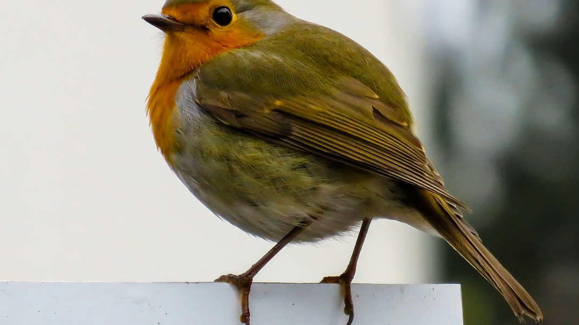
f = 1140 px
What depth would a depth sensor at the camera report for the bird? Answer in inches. 11.2
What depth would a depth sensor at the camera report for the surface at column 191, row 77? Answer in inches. 11.9
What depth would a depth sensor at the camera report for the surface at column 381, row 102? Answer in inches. 11.6
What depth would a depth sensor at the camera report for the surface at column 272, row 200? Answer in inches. 11.0
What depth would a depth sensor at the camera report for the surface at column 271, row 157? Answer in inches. 11.1
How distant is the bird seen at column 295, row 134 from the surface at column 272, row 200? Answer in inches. 0.7
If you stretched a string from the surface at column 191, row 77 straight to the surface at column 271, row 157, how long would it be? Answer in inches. 1.4
